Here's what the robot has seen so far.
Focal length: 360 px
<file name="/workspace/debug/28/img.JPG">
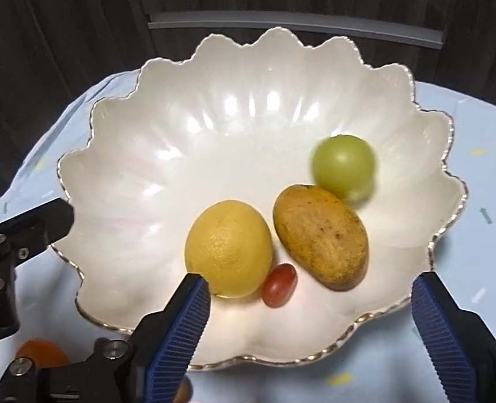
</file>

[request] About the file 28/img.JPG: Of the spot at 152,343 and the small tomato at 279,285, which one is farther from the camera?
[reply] the small tomato at 279,285
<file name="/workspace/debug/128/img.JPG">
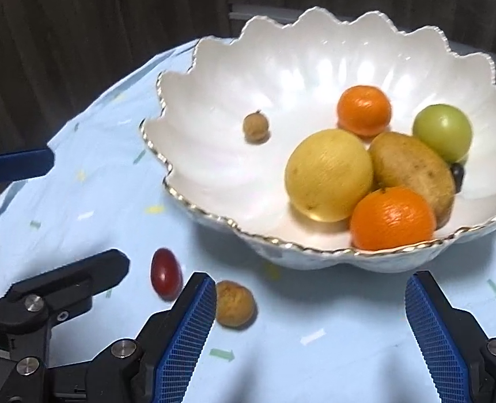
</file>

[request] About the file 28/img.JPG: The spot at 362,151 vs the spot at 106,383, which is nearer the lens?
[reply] the spot at 106,383
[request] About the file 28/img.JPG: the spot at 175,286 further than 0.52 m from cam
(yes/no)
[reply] no
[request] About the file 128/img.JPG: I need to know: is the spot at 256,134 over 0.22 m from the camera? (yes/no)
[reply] yes
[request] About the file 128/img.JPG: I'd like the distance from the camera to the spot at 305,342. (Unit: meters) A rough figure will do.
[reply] 0.19 m
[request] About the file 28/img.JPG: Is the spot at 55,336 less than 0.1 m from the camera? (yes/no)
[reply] no
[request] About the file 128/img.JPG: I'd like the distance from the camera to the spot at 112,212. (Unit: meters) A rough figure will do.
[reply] 0.26 m
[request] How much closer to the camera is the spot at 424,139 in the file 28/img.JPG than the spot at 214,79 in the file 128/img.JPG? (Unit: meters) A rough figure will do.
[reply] 0.07 m
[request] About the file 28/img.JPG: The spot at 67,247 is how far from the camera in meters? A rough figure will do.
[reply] 0.21 m
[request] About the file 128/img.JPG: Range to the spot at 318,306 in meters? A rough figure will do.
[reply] 0.20 m
